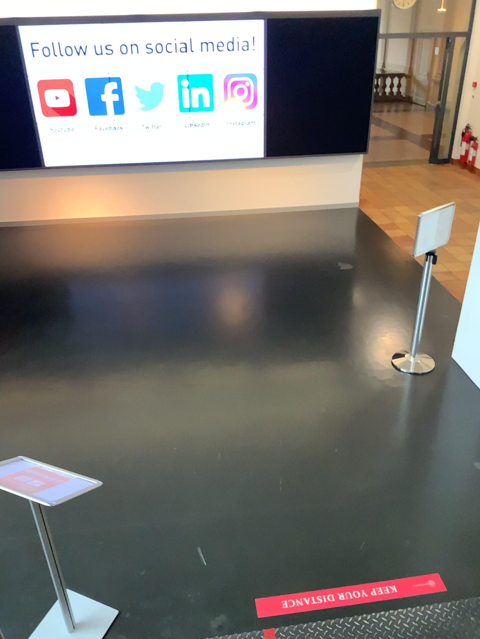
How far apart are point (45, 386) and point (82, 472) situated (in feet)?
3.64

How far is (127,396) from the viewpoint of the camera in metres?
4.18

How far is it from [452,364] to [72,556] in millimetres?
3250

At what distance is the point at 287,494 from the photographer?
3299 millimetres

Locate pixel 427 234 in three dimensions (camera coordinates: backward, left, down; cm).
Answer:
(-415, -147, -61)

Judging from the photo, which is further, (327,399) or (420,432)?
(327,399)

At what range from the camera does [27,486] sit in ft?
6.72

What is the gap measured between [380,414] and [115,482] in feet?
6.39

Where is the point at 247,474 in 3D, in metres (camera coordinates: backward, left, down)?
(-3.45, -0.06, 1.05)

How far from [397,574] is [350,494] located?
568 millimetres

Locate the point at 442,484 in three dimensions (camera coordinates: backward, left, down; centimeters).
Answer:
(-334, -128, 108)

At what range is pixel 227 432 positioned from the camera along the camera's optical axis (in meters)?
3.81

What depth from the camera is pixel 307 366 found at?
450 centimetres

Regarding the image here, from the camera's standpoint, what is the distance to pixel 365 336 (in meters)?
4.90

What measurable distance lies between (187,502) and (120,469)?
0.54m

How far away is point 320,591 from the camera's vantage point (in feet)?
9.00

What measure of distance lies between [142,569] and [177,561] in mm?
189

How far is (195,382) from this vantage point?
4340 millimetres

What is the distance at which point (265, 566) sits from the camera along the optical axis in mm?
2861
